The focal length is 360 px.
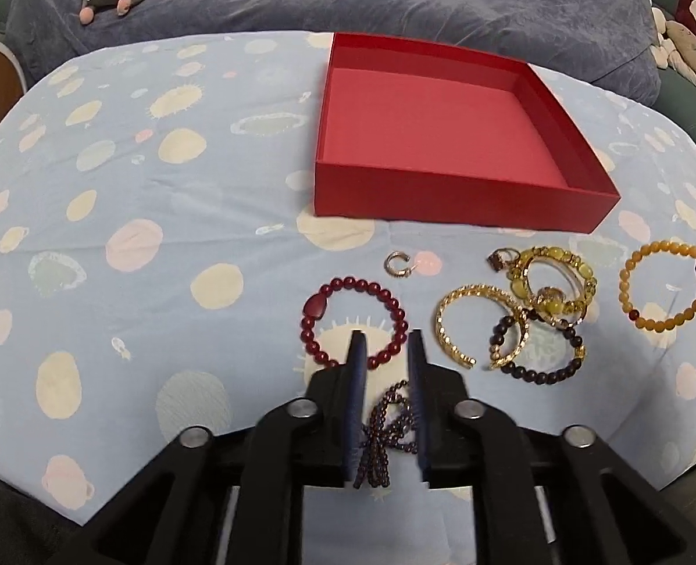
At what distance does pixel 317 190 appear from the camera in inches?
8.92

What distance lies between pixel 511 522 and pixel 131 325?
224mm

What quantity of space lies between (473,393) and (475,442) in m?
0.133

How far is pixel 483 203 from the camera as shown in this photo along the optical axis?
23.4 centimetres

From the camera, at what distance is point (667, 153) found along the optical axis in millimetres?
379

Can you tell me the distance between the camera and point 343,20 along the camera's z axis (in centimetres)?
71.8

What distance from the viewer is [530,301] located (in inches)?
8.64

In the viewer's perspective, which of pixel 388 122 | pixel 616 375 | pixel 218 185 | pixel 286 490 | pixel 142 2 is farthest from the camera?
pixel 142 2

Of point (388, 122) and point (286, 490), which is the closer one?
point (286, 490)

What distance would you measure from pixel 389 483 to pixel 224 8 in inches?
39.71

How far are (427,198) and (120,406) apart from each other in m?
0.238

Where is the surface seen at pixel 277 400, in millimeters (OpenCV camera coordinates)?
(-39, 64, 186)

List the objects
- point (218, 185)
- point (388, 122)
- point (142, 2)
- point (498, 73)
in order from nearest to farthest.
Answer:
point (218, 185) < point (388, 122) < point (498, 73) < point (142, 2)

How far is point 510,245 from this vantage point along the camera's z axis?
25.1 centimetres

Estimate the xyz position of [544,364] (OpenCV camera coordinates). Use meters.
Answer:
(0.125, 0.056, 0.203)

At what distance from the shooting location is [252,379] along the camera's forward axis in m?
0.191

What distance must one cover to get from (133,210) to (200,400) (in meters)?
0.160

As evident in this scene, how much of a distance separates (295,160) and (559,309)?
23.4 centimetres

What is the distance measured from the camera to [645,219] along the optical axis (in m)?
0.286

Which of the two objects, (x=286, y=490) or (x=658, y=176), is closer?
(x=286, y=490)

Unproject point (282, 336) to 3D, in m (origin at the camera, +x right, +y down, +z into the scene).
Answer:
(-0.038, 0.032, 0.206)

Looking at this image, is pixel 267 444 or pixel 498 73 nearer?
pixel 267 444

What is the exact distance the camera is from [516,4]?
0.808 m
